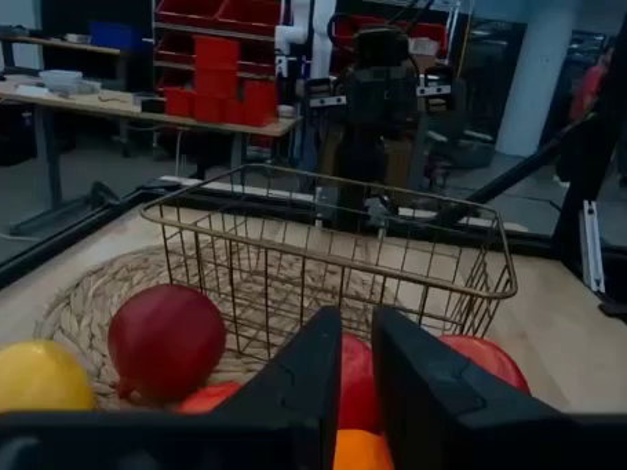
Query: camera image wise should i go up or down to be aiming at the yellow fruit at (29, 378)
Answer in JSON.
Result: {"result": "down"}
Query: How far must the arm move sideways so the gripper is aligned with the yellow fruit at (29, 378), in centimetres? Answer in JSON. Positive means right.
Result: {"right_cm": -18.2}
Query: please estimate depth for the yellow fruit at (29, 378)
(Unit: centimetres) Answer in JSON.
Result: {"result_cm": 25.9}
